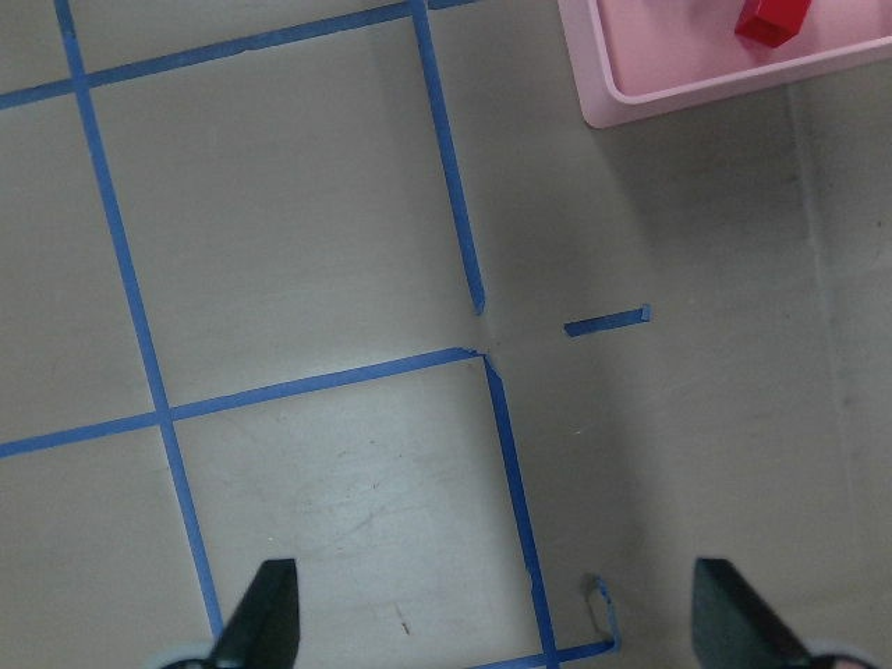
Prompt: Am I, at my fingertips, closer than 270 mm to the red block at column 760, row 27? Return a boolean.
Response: false

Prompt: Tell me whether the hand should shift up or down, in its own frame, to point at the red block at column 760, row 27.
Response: up

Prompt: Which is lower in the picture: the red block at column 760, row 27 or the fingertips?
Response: the fingertips

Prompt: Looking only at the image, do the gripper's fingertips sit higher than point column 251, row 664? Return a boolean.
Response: true

